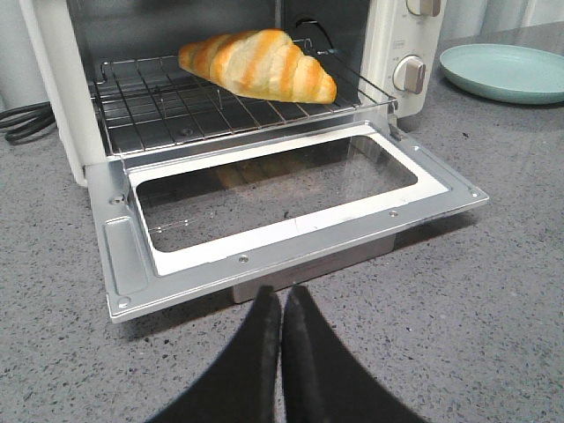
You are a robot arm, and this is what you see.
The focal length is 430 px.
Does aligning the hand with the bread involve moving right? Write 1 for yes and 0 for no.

0

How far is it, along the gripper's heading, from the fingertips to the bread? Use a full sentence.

The fingertips would draw even with the bread after a forward move of 270 mm.

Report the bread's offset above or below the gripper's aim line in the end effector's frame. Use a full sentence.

In the eye-in-hand camera, the up/down gap between the gripper's aim and the bread is 47 mm up.

